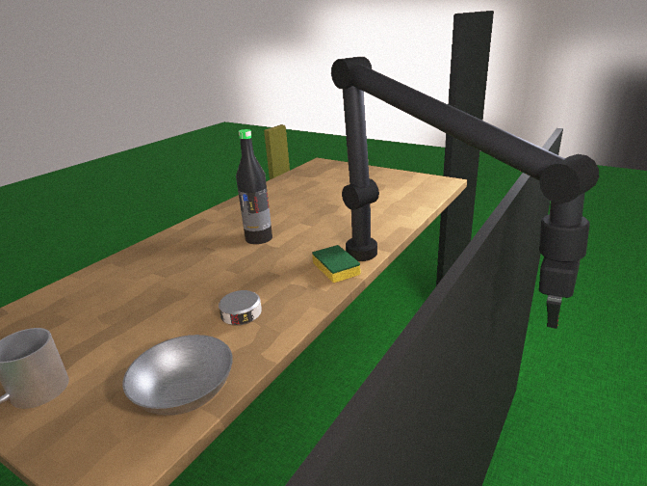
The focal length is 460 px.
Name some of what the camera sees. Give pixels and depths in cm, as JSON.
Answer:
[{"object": "mug", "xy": [26, 373], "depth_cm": 75.5}, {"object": "can", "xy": [240, 308], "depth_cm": 93.9}, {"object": "bowl", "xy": [178, 374], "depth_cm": 82.0}, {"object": "sponge", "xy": [336, 263], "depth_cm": 108.3}]

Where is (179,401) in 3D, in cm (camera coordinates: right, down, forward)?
(-23.4, 25.9, 76.5)

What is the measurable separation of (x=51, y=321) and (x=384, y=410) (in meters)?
0.81

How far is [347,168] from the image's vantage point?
1.82 metres

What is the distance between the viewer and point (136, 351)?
2.932 ft

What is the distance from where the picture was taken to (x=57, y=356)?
801 millimetres

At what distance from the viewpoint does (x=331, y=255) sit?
1123 mm

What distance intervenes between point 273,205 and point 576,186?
1009mm

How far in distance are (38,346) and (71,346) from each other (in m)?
0.09

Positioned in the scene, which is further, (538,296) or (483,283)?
(538,296)

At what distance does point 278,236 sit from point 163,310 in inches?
15.72

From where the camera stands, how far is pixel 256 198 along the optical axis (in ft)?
3.97

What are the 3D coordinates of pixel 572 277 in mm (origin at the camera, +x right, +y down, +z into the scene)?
(388, 53, 694)

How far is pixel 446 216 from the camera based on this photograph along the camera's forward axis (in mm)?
2153

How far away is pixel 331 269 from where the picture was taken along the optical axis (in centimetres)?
106.1

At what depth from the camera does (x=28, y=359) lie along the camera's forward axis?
74.9cm

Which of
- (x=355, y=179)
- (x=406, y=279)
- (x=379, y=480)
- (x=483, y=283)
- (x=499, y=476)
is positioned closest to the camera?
(x=379, y=480)

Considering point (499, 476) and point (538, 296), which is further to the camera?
point (538, 296)
